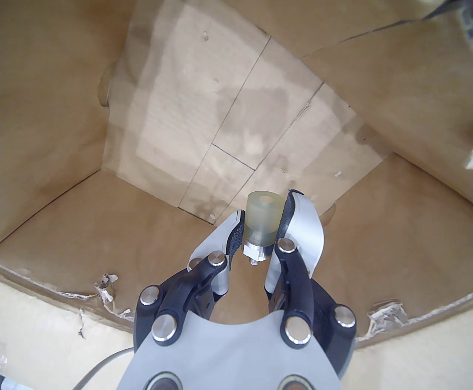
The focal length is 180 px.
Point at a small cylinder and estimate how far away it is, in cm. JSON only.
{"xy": [260, 212], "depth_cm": 10.6}
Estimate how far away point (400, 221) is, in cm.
15.2
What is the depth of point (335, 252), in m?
0.196
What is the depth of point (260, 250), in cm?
11.2
